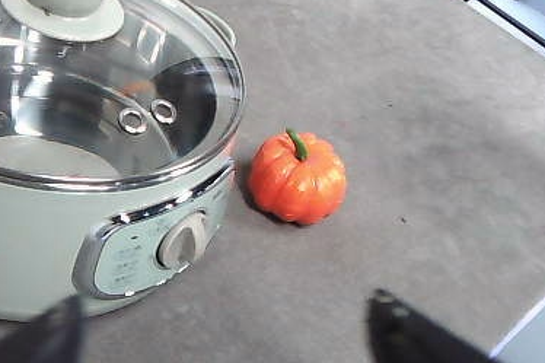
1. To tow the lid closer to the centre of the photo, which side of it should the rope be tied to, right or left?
right
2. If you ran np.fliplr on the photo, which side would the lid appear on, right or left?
right
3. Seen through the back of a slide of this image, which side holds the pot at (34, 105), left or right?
right
